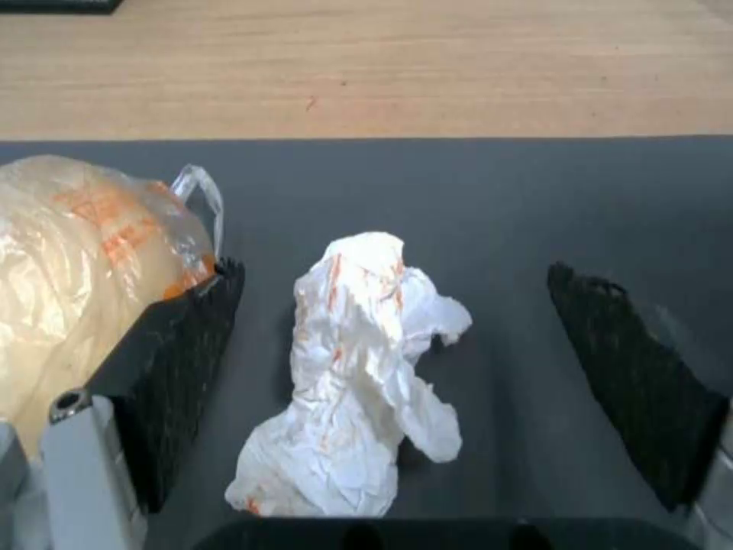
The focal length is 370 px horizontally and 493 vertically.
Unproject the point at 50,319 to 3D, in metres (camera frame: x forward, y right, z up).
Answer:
(0.084, -0.072, -0.008)

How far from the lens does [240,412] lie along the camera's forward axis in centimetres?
12.3

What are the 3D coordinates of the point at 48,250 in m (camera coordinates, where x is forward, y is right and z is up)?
(0.084, -0.073, 0.004)

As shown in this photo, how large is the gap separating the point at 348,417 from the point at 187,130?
0.569ft

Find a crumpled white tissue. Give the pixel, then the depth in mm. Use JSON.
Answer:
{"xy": [358, 374], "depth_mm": 101}

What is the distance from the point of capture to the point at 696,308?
15.6 cm

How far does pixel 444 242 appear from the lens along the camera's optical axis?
16.9 cm

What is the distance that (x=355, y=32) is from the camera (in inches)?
11.54

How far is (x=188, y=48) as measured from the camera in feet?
0.880

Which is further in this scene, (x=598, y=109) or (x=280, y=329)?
(x=598, y=109)

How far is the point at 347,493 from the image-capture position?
0.323 ft

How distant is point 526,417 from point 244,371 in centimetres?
9.8

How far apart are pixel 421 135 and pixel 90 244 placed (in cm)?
17.0

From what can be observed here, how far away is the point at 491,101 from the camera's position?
0.243m

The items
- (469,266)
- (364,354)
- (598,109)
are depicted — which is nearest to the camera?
(364,354)

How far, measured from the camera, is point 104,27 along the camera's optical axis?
0.283 m

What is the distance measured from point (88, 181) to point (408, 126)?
16.4 centimetres

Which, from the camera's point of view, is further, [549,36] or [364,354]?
[549,36]
